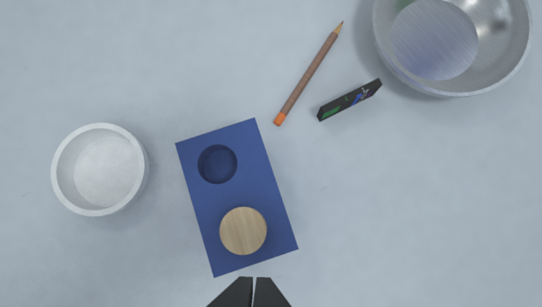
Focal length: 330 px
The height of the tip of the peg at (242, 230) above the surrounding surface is 1.4 cm.
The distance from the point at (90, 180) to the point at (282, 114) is 18.1 cm.
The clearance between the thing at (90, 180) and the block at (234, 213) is 4.1 cm.
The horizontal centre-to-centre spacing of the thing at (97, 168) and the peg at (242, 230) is 13.7 cm.
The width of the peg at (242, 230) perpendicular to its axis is 2.9 cm.
